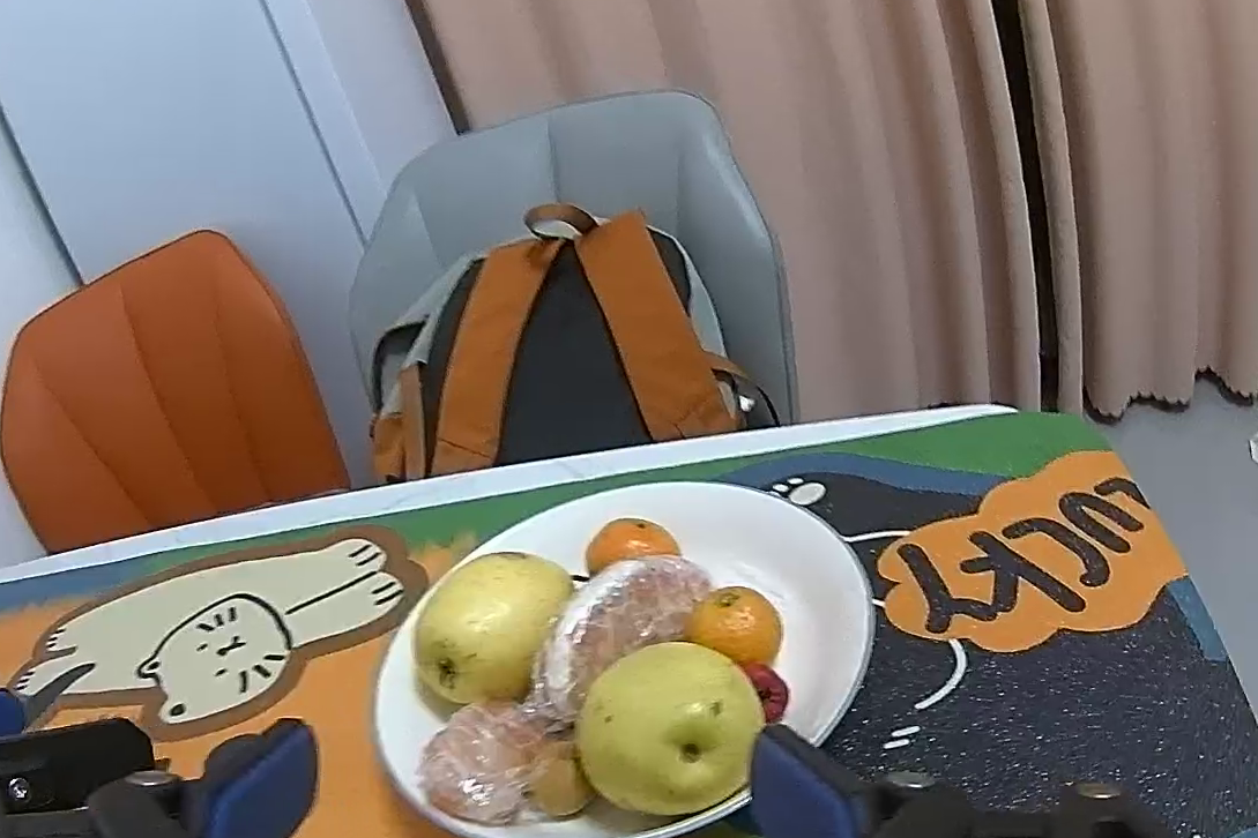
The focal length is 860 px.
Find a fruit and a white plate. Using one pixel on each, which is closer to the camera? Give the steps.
Fruit: pixel (668, 726), depth ≈ 26.3 cm
White plate: pixel (751, 539), depth ≈ 38.5 cm
Comparison: 26.3 < 38.5
Closer: fruit
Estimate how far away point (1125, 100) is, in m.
1.102
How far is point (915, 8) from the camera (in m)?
1.131
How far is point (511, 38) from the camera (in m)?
1.340
